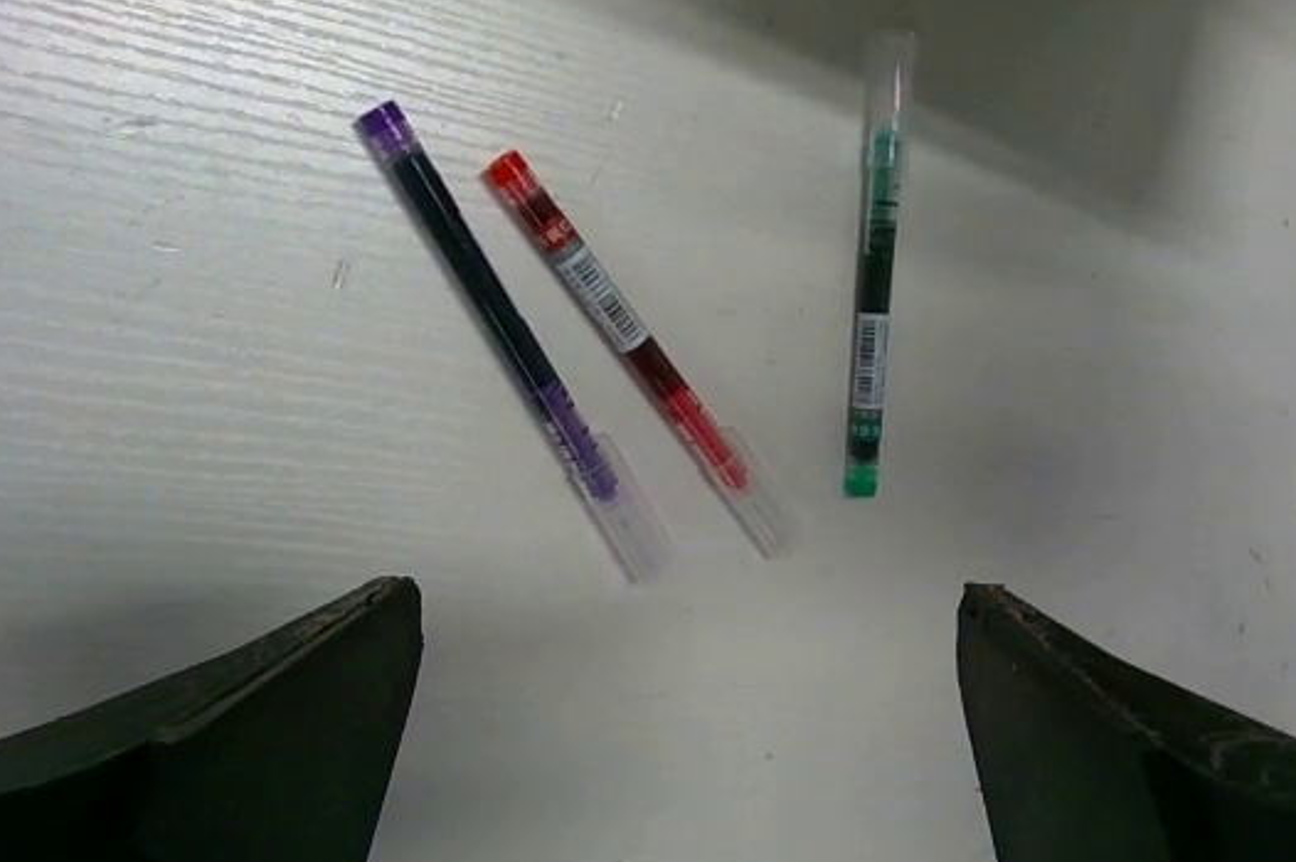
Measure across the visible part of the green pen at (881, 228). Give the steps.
True size ~ 14.3 cm
Opposite edges: (865, 497), (893, 32)
Size in pixels = sqrt((893 - 865)**2 + (497 - 32)**2) = 466 px
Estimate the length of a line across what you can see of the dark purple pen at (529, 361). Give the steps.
True size ~ 14.0 cm
Opposite edges: (377, 109), (655, 569)
Size in pixels = sqrt((655 - 377)**2 + (569 - 109)**2) = 537 px
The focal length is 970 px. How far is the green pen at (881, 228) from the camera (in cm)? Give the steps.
Distance from the camera = focal length * true size / size in pixels = 970 * 14.3 / 466 = 29.8 cm
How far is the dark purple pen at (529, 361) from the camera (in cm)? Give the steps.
Distance from the camera = focal length * true size / size in pixels = 970 * 14.0 / 537 = 25.3 cm
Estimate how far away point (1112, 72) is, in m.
0.342
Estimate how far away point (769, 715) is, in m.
0.319
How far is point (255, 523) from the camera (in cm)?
22.8
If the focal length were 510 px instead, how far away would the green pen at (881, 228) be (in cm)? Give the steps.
Distance from the camera = focal length * true size / size in pixels = 510 * 14.3 / 466 = 15.7 cm
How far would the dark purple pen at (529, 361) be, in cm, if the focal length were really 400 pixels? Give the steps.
Distance from the camera = focal length * true size / size in pixels = 400 * 14.0 / 537 = 10.4 cm
